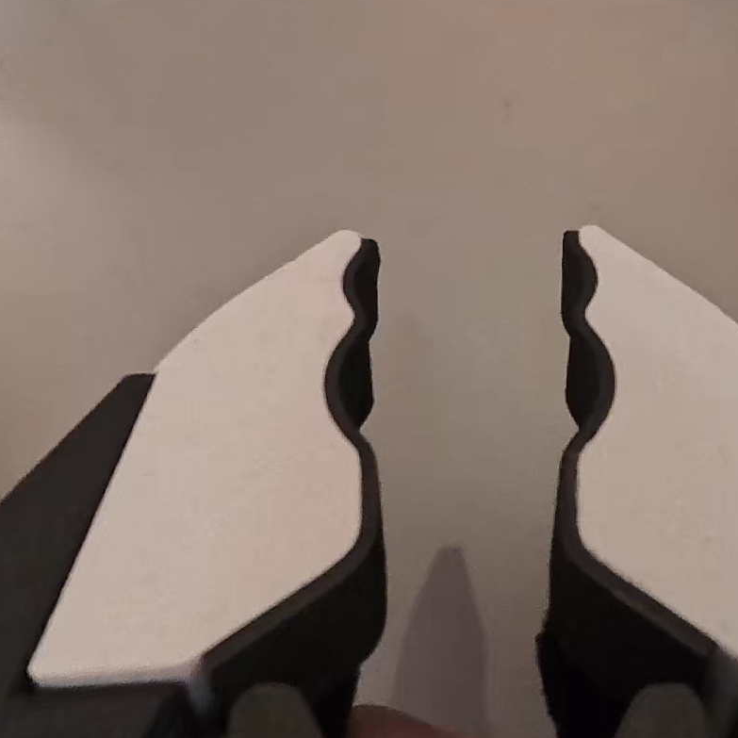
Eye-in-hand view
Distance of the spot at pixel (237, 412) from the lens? Maybe 91mm.
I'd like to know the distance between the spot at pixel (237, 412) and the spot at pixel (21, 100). Best guess: 291mm.
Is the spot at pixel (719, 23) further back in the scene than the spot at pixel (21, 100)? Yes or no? no
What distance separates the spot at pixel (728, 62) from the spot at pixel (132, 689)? About 256mm, straight-line.
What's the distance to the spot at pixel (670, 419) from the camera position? 83mm.
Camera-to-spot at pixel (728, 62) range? About 235mm from the camera.
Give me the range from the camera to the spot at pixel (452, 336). It's 220mm away.
